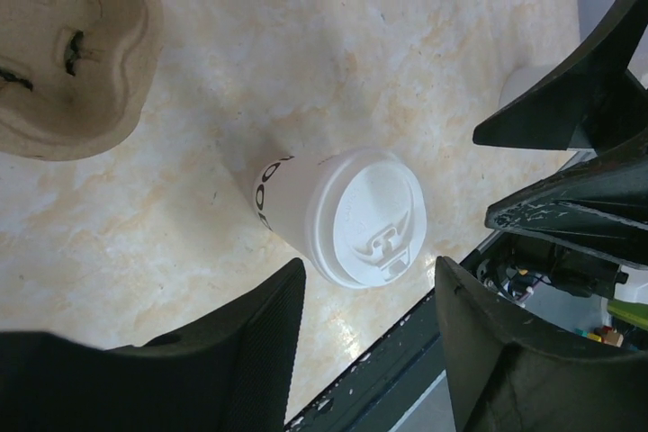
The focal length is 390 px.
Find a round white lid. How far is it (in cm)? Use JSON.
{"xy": [381, 216], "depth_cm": 23.8}
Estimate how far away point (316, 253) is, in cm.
22.0
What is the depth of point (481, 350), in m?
0.086
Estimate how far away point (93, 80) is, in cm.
18.8
